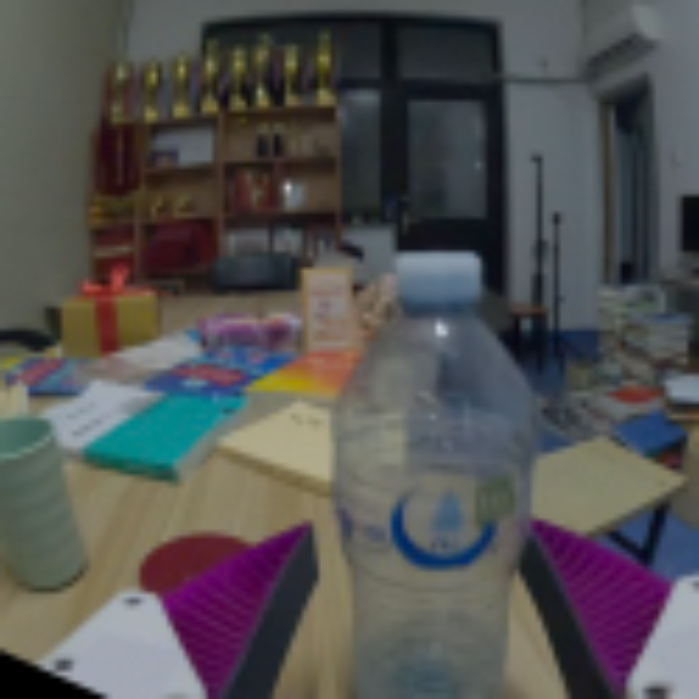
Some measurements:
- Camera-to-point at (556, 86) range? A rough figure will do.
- ~3238 mm
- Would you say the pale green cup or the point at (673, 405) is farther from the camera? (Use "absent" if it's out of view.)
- the point at (673, 405)
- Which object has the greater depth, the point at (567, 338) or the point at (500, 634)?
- the point at (567, 338)
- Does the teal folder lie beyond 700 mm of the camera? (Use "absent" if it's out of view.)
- no
